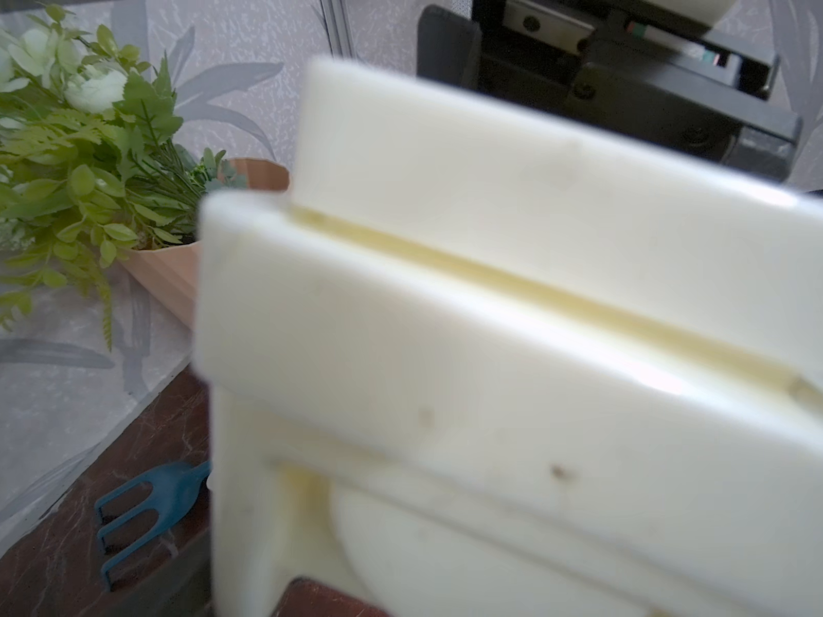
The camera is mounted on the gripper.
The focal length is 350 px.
What is the projected distance from the fingertips to the potted plant seen at (64,160) along the approach direction in centimeters? Answer: 20 cm in the pointing direction.
teleop check: sideways distance from claw to the potted plant seen at (64,160) in centimeters? Answer: Something like 27 cm left.
Figure out if the end effector must move up or down in its own image frame to point at the potted plant seen at (64,160). Answer: Up from the camera's view.
